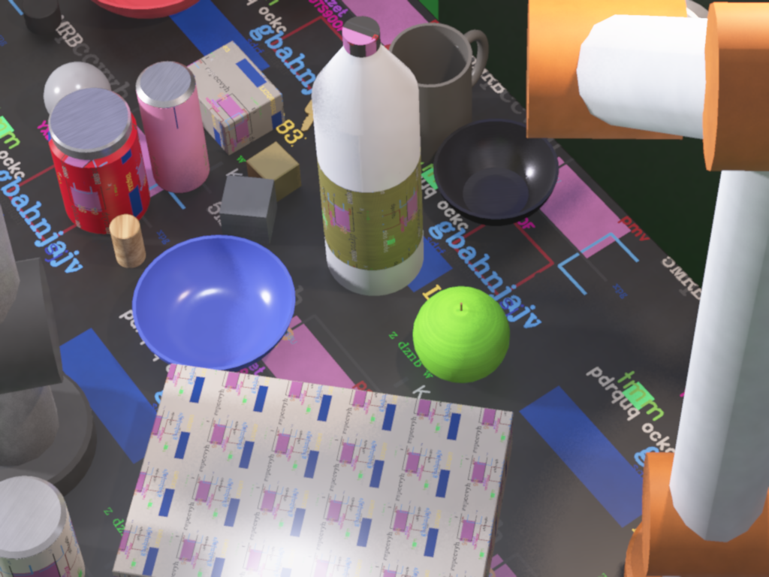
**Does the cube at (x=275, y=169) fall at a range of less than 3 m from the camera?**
yep

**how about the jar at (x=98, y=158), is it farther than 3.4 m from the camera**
nope

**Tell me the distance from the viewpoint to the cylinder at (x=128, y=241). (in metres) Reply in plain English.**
About 2.02 m from the camera.

